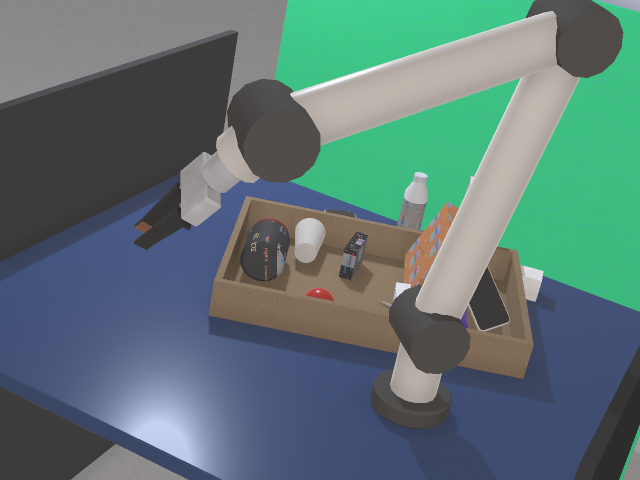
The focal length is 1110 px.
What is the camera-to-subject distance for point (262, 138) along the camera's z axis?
1428 mm

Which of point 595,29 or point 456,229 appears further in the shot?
point 456,229

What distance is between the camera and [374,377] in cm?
197.9

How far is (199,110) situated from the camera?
260.3cm

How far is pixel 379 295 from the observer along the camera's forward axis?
2.251 m

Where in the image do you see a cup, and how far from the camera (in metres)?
(308, 239), 2.292 metres

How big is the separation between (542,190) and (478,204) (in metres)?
1.041

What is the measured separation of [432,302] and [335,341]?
0.325 m

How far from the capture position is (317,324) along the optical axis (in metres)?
2.055

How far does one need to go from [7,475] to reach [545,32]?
152.3cm

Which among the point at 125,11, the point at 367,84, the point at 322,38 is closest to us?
the point at 367,84

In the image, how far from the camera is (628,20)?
249.8 cm

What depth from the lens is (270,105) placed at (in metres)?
1.432

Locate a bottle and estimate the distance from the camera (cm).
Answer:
(414, 203), 248.8 cm

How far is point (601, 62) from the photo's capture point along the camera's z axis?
5.328ft

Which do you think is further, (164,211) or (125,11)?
(125,11)

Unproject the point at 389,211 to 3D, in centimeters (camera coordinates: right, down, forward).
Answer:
(18.4, -7.6, 293.4)

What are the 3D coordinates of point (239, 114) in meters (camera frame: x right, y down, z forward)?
(-0.107, -0.167, 1.467)

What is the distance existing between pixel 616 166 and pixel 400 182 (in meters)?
0.563
